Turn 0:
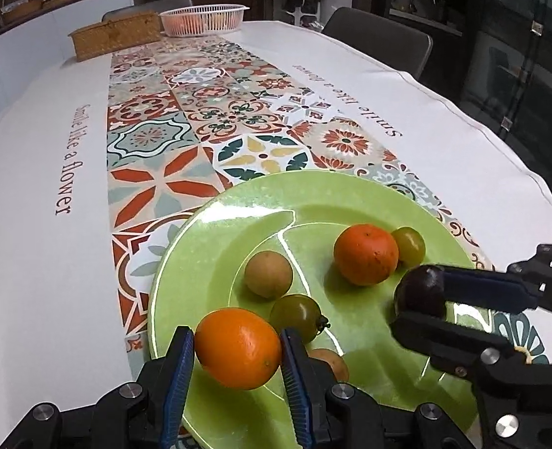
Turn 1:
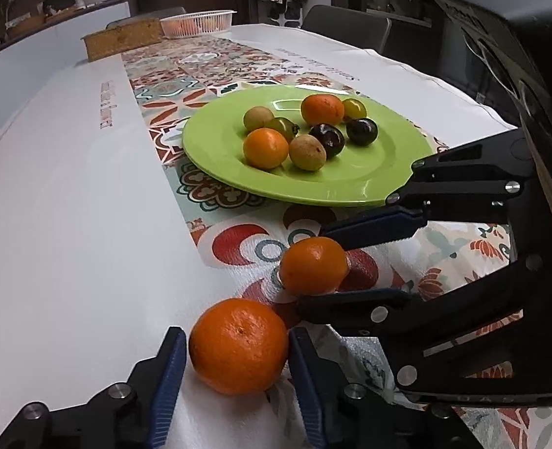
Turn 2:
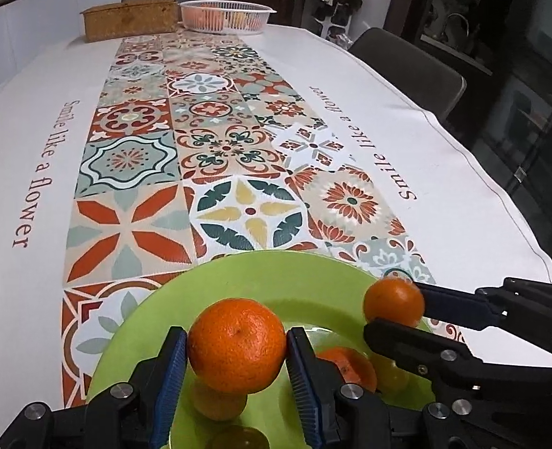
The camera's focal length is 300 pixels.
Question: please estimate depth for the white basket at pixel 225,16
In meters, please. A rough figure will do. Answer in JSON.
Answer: {"estimate_m": 0.66}

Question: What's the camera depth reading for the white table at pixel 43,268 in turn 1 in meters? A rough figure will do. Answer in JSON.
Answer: {"estimate_m": 0.16}

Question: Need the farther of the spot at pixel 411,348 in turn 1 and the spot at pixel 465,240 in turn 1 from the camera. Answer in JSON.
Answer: {"estimate": "spot at pixel 465,240 in turn 1"}

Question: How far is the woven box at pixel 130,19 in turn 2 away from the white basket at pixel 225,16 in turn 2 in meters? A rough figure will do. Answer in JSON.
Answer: {"estimate_m": 0.25}

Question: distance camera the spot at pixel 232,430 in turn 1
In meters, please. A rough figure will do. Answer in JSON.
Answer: {"estimate_m": 0.10}

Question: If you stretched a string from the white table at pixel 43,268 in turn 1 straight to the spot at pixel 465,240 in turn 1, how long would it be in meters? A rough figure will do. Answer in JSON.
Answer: {"estimate_m": 0.30}

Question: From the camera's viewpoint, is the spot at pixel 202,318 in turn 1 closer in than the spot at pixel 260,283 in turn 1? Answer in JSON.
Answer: {"estimate": true}

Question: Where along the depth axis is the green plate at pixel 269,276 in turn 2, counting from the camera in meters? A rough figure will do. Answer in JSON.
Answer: {"estimate_m": 0.18}

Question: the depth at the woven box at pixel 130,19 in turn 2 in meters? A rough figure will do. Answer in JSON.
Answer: {"estimate_m": 0.58}

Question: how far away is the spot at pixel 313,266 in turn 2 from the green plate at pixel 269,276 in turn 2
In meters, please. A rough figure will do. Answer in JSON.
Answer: {"estimate_m": 0.03}

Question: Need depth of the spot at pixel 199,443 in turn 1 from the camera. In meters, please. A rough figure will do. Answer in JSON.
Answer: {"estimate_m": 0.10}

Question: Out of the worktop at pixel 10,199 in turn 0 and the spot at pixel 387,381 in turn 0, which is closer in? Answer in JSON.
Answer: {"estimate": "spot at pixel 387,381 in turn 0"}

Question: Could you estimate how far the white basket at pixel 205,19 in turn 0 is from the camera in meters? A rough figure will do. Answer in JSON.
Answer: {"estimate_m": 0.70}

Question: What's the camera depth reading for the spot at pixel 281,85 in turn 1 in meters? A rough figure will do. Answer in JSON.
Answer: {"estimate_m": 0.33}

